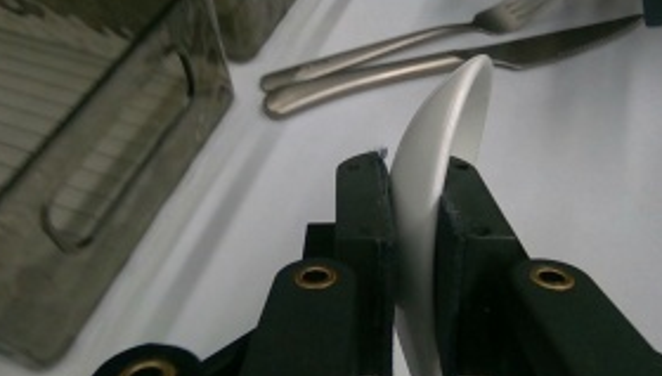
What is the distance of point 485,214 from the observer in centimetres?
8.2

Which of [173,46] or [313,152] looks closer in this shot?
[173,46]

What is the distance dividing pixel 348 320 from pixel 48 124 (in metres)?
0.246

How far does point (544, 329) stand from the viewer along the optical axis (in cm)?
6.0

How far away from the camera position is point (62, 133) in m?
0.157

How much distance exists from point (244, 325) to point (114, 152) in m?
0.082

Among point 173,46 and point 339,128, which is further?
point 339,128

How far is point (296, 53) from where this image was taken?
286mm

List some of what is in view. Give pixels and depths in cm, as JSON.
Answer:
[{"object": "spoon", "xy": [445, 128], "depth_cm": 9.9}]

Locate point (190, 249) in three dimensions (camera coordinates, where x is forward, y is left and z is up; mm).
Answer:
(220, 59, -25)

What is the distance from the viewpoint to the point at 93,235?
0.188 meters

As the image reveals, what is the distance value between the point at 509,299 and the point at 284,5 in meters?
0.264

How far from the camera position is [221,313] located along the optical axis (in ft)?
0.669

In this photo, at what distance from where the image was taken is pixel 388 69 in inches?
10.66

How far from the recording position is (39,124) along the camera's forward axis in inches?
10.19

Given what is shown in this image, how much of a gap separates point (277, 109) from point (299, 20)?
0.077m

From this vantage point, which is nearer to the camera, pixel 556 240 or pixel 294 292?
pixel 294 292

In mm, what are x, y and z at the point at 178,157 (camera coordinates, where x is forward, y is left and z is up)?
(229, 67, 14)
